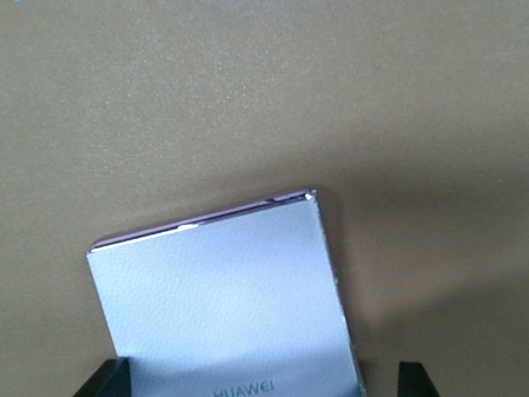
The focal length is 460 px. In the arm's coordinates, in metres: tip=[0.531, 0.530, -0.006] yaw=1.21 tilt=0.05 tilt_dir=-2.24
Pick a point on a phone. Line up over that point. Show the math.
Phone: at (231, 336)
Going straight down, the gripper lands at: (268, 373)
Gap right in the picture ≈ -0.010 m
Gap up in the picture ≈ 0.020 m
Picture right, in the arm's axes = (cos(yaw), sin(yaw)) = (cos(1.21), sin(1.21)) = (0.353, 0.936)
Picture up, in the arm's axes = (-sin(yaw), cos(yaw)) = (-0.936, 0.353)
Move = gap right · picture right + gap up · picture up = -0.010 · (0.353, 0.936) + 0.020 · (-0.936, 0.353) = (-0.022, -0.002) m
Goal = tip + move = (0.531, 0.530) + (-0.022, -0.002) = (0.509, 0.528) m
Distance to move = √((-0.022)² + (-0.002)²) = 0.022 m
Lined up already (within 0.02 m)? 0.022 ≥ 0.02, so no
